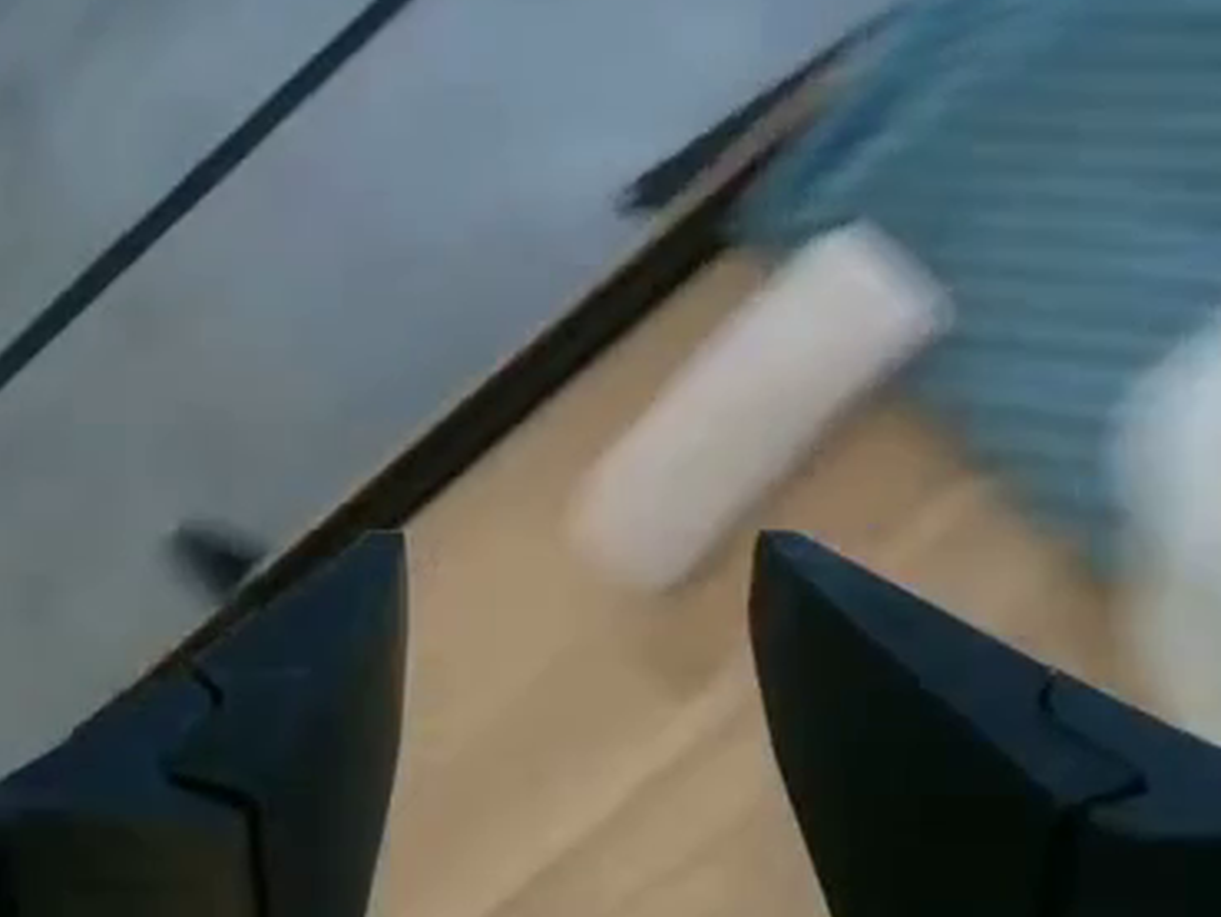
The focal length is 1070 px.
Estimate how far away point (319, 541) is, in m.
0.518
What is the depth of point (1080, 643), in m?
0.383
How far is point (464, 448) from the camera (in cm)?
51.0
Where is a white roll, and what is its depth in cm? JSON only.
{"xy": [759, 408], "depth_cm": 44.4}
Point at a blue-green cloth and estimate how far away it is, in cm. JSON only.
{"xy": [1176, 104], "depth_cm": 39.4}
